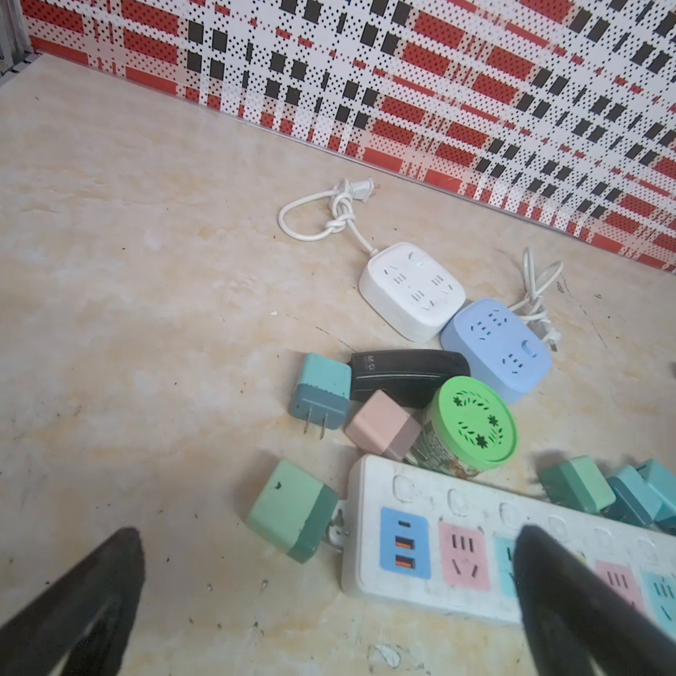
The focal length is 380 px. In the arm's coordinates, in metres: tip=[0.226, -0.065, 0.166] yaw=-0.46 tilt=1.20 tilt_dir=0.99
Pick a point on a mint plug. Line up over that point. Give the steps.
Mint plug: at (291, 508)
Going straight down, the gripper lands at: (235, 628)
Error right in the picture ~ 0.023 m
Error up in the picture ~ 0.054 m
Picture right, in the arm's axes = (cos(yaw), sin(yaw)) = (cos(-0.46), sin(-0.46)) = (0.896, -0.444)
Picture up, in the arm's axes = (-sin(yaw), cos(yaw)) = (0.444, 0.896)
Move = error right * picture right + error up * picture up = 0.023 * (0.896, -0.444) + 0.054 * (0.444, 0.896) = (0.045, 0.038) m
Target = tip + move = (0.226, -0.065) + (0.045, 0.038) = (0.271, -0.027) m
Distance to move = sqrt(0.045**2 + 0.038**2) = 0.059 m
Lined up already (within 0.02 m)? 0.059 >= 0.02, so no
